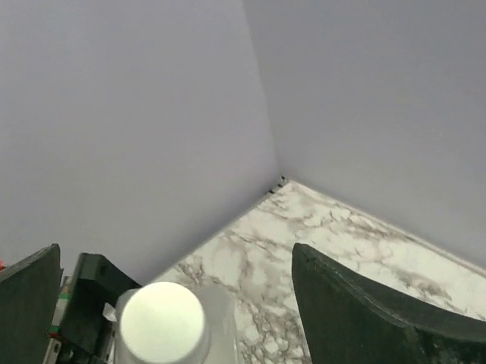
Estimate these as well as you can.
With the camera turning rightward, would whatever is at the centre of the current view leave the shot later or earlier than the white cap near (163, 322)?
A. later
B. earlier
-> A
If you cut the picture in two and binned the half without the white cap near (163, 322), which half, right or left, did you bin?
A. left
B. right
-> B
